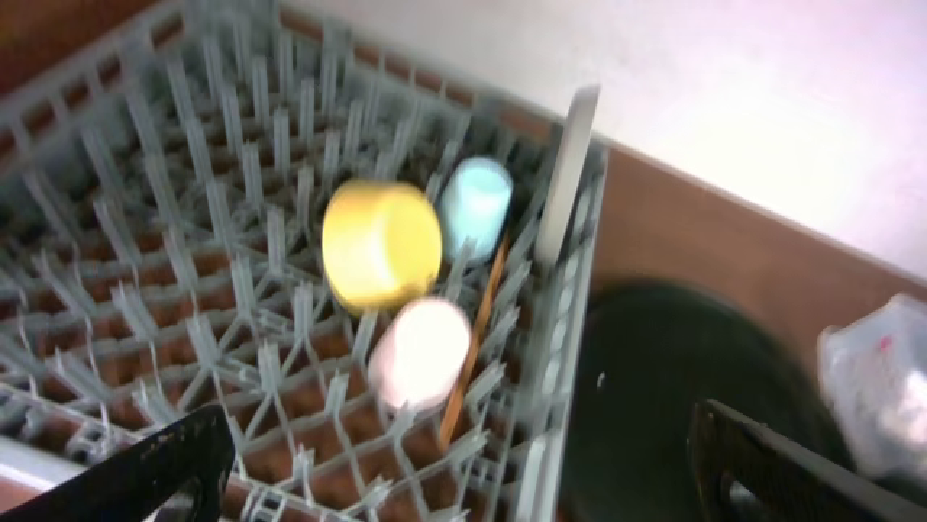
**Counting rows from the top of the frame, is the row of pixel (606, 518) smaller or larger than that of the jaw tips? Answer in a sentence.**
The row number is larger for pixel (606, 518).

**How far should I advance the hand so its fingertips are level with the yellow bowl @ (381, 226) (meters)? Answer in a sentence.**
To be level with the yellow bowl @ (381, 226), the gripper must still advance 0.268 m.

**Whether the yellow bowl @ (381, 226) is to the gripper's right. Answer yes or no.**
no

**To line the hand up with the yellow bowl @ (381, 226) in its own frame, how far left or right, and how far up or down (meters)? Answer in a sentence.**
The in-plane displacement from the gripper axis to the yellow bowl @ (381, 226) amounts to 0.064 m left and 0.064 m down.

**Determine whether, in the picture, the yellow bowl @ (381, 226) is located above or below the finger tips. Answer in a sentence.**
The yellow bowl @ (381, 226) appears above the finger tips in the picture.

